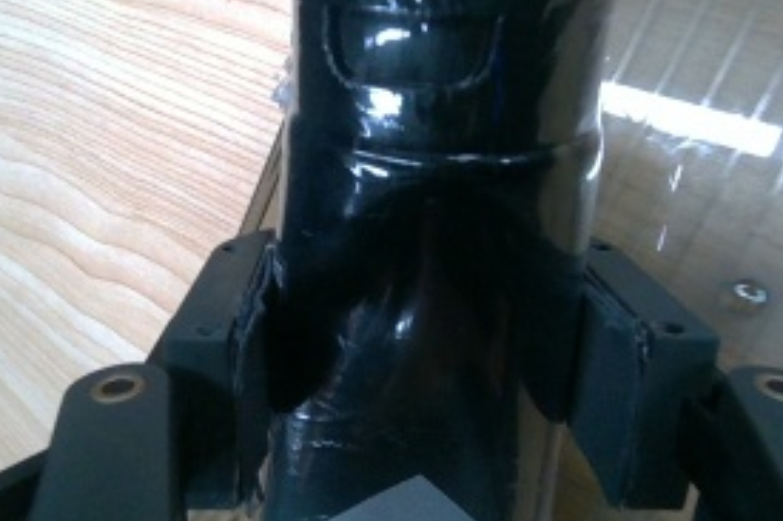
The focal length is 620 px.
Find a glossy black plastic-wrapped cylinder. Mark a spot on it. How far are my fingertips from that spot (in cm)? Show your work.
Where the fingertips would meet: at (406, 277), depth ~ 11.2 cm
Glossy black plastic-wrapped cylinder: at (445, 135), depth ~ 6.8 cm
Ahead = object depth - fingertip depth = 6.8 - 11.2 = -4.4 cm
Right of the fingertips ~ 0.1 cm
Down from the fingertips ~ -1.8 cm
Straight-line distance = sqrt(ahead**2 + right**2 + down**2) = sqrt((-4.4)**2 + 0.1**2 + (-1.8)**2) = 4.8 cm
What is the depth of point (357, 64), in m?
0.069
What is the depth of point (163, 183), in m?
0.225
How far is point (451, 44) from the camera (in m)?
0.065
